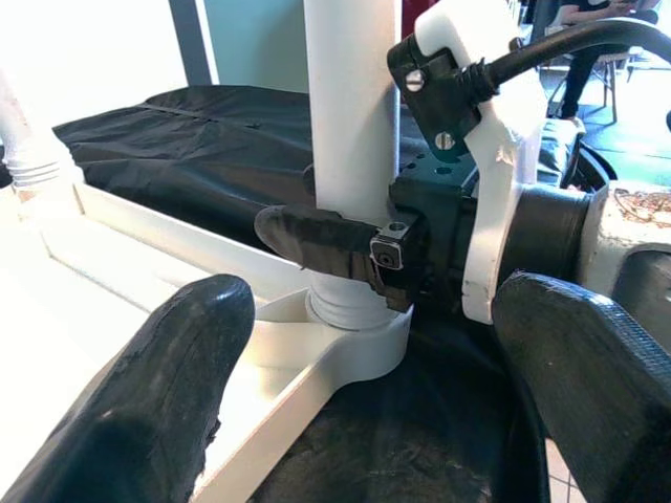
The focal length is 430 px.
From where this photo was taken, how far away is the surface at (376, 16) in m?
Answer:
0.132 meters
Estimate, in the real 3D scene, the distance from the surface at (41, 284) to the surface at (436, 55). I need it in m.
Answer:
0.275 meters
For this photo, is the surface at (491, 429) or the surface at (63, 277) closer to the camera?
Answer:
the surface at (491, 429)
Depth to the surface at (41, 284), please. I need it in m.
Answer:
0.270 meters
